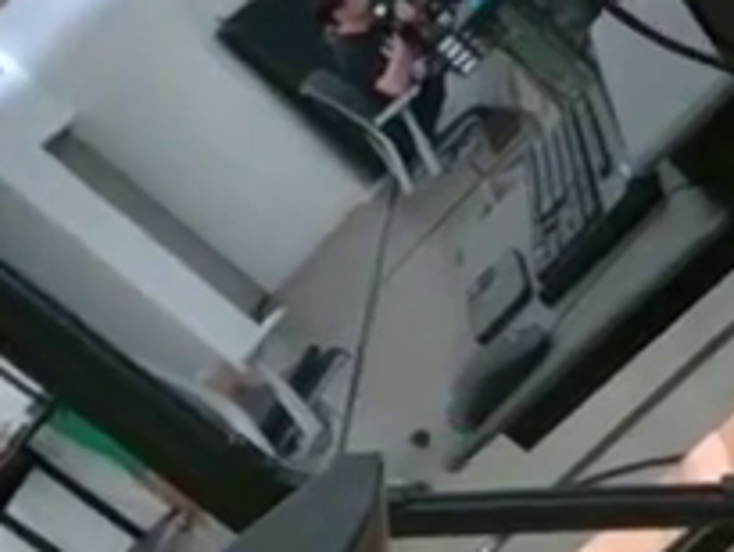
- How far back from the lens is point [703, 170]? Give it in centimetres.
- Maybe 95.1 centimetres.
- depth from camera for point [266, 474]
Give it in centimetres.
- Estimated at 68.8 centimetres.
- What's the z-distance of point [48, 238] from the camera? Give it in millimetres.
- Its depth is about 4972 millimetres.
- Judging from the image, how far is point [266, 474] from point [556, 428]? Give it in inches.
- They're about 17.3 inches apart.
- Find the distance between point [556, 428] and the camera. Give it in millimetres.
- Roughly 1059 millimetres from the viewpoint.
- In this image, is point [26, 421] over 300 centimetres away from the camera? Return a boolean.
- true
